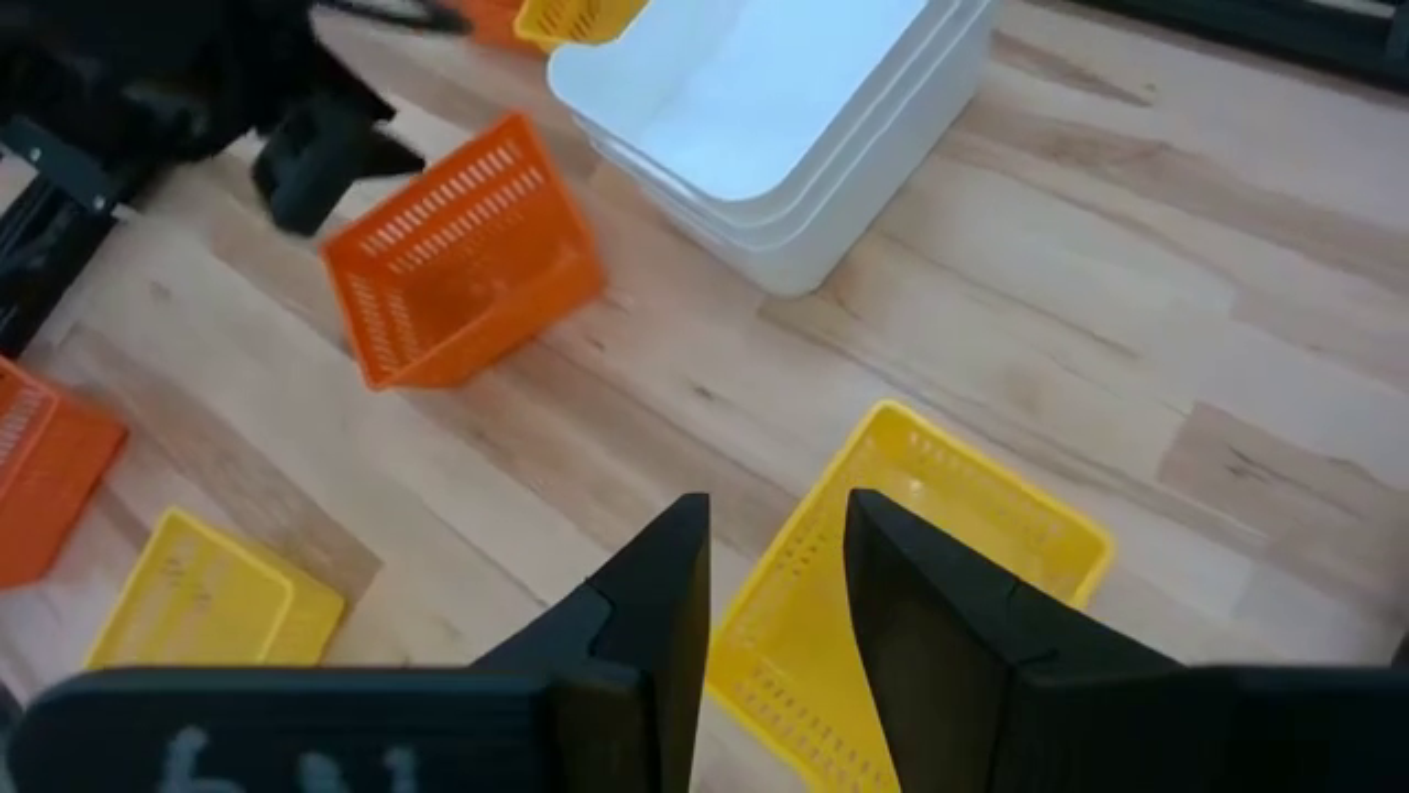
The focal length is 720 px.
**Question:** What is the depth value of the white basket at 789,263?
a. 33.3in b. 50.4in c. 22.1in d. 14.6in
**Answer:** d.

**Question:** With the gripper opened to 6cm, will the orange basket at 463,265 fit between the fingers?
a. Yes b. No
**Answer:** b.

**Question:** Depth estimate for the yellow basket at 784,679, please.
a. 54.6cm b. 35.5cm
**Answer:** b.

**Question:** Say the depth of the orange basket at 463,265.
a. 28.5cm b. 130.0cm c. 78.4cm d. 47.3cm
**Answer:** d.

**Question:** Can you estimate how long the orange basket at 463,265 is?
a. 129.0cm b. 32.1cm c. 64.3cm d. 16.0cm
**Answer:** d.

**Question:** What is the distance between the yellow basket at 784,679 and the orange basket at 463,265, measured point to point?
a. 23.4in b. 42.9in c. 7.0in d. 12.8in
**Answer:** d.

